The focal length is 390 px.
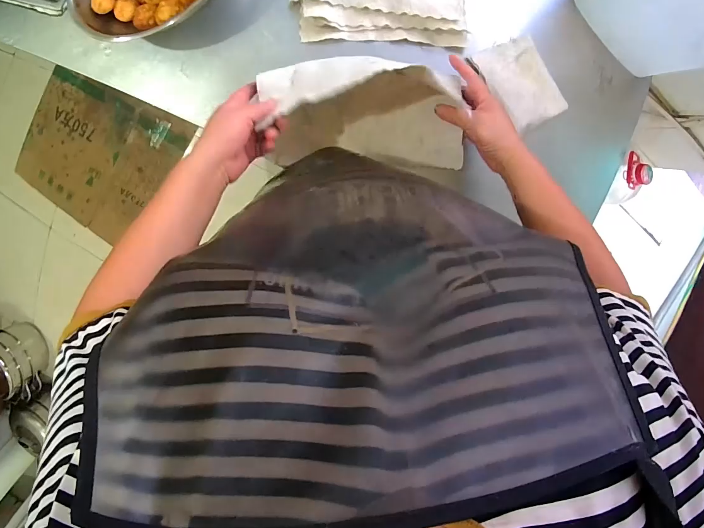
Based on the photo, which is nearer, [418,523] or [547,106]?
[418,523]

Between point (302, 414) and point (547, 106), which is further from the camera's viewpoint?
point (547, 106)

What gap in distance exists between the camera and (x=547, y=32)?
46.8 cm

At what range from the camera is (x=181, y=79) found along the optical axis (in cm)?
48.0

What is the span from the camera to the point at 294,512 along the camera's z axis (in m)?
0.118

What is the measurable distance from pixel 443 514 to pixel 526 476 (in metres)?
0.036

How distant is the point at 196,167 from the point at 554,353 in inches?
13.36

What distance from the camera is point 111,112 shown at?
113.3 cm

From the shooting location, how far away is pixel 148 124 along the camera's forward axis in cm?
114.4

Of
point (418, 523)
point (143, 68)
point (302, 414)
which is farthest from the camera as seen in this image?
point (143, 68)

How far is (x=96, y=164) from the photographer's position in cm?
117.6

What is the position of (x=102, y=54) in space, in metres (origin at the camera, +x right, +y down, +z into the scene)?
(-0.384, -0.328, 0.449)

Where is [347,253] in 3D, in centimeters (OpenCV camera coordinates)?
(-0.2, -0.6, 22.6)

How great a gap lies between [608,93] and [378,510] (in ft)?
2.252

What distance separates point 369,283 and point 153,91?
0.483 metres

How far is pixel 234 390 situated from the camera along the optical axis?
6.24 inches

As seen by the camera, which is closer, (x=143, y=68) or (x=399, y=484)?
(x=399, y=484)

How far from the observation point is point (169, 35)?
46.1 cm

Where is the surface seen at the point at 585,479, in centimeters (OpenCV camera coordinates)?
(9.6, 8.7, 11.9)

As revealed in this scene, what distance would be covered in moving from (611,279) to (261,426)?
333 millimetres

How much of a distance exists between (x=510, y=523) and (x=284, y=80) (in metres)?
0.477

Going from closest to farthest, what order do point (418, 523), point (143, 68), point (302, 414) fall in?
point (418, 523), point (302, 414), point (143, 68)

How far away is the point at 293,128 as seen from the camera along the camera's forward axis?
506 millimetres
